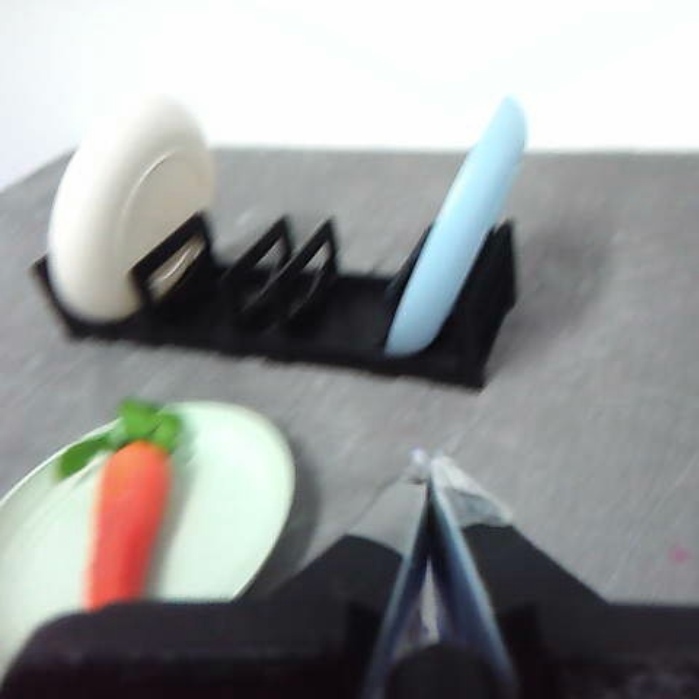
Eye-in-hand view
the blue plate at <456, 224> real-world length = 184 mm
